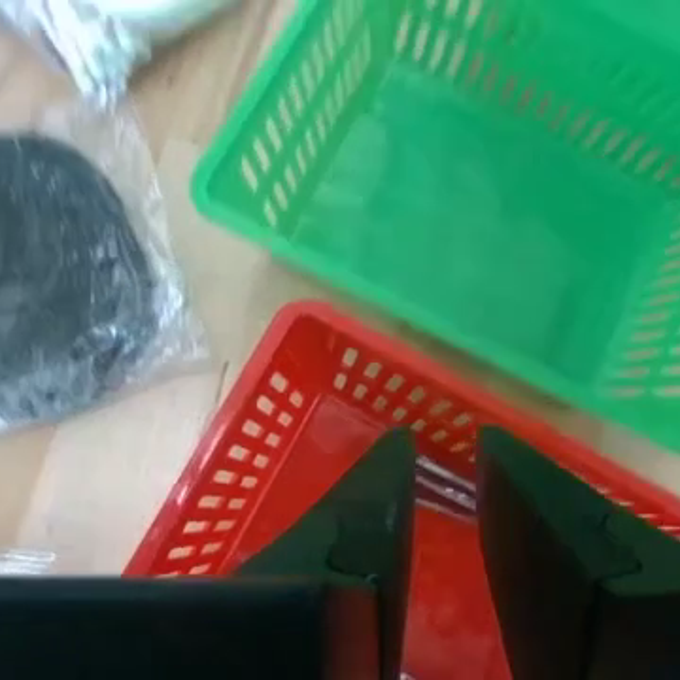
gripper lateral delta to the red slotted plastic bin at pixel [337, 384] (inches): left: 1
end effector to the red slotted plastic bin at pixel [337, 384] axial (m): 0.08
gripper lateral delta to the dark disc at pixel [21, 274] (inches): left: 5
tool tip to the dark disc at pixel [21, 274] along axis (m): 0.09
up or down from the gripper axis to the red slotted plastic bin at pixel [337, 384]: down
